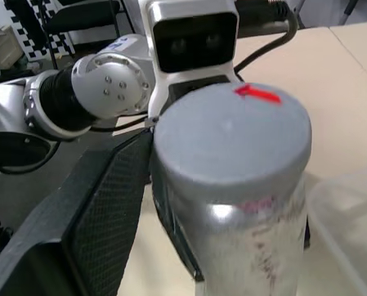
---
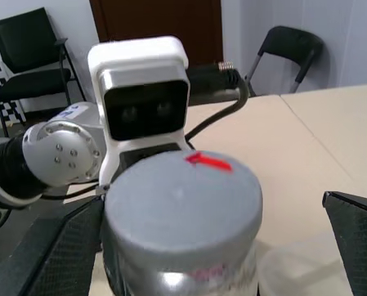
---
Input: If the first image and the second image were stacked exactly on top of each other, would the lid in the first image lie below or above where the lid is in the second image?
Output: above
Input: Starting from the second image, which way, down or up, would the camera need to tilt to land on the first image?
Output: down
